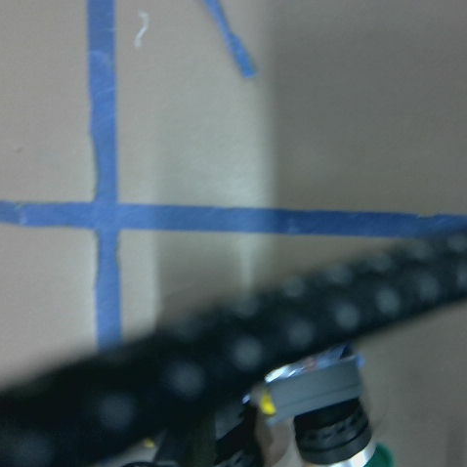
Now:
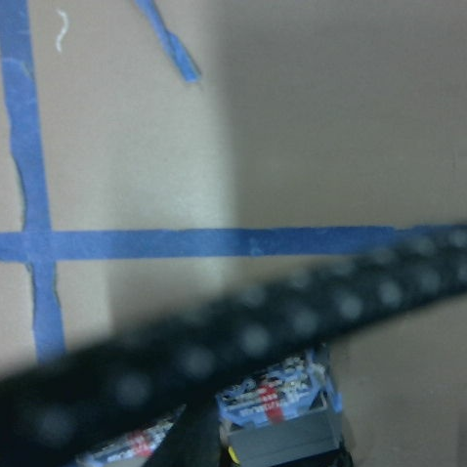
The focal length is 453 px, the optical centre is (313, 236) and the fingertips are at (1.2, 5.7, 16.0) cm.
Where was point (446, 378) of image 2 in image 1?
[457, 357]
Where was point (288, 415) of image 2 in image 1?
[321, 364]
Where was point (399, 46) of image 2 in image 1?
[431, 53]
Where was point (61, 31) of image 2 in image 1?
[141, 30]
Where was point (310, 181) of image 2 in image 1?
[344, 170]
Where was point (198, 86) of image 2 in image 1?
[254, 82]
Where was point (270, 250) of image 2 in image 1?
[305, 230]
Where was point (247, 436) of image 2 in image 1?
[285, 383]
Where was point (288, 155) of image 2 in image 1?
[327, 146]
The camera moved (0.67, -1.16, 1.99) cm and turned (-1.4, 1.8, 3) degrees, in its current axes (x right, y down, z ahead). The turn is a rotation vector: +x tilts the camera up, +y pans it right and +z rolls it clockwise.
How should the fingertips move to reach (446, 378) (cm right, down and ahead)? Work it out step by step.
In image 1: (457, 357)
Lens distortion: small
Corrected for the turn = (457, 357) rotated by (1.4, -1.8, -3) degrees = (446, 337)
Shift in y = 337 - 378 = -41 px
Pixels from centre = 337 - 236 = 101 px
Depth = (focal length × move down - pixels from centre × move ahead) / shift = (453 × (-1.16) - 101 × 1.99) / (-41) = (-525.48 - 200.99) / (-41) = -726.47 / (-41) = 17.7 cm
Right of the camera = (x - centre x) × depth / focal length = (446 - 313) × 17.7 / 453 = 5.2 cm
Down from the camera = (y - centre y) × depth / focal length = (378 - 236) × 17.7 / 453 = 5.5 cm
From the fingertips = (right, down, depth) - fingertips = (5.2, 5.5, 17.7) - (1.2, 5.7, 16.0) = (4.0, -0.2, 1.7) cm
Between the fingers? no
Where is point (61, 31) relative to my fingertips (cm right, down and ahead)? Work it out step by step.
In image 1: (141, 30)
Lens distortion: small
Corrected for the turn = (141, 30) rotated by (1.4, -1.8, -3) degrees = (111, 24)
Shift in x = 111 - 61 = 50 px
Pixels from centre = 111 - 313 = -202 px
Depth = (focal length × move right - pixels from centre × move ahead) / shift = (453 × 0.67 - (-202) × 1.99) / 50 = (303.51 - (-401.98)) / 50 = 705.49 / 50 = 14.1 cm
Right of the camera = (x - centre x) × depth / focal length = (61 - 313) × 14.1 / 453 = -7.8 cm
Down from the camera = (y - centre y) × depth / focal length = (31 - 236) × 14.1 / 453 = -6.4 cm
From the fingertips = (right, down, depth) - fingertips = (-7.8, -6.4, 14.1) - (1.2, 5.7, 16.0) = (-9.0, -12.1, -1.9) cm
Between the fingers? no
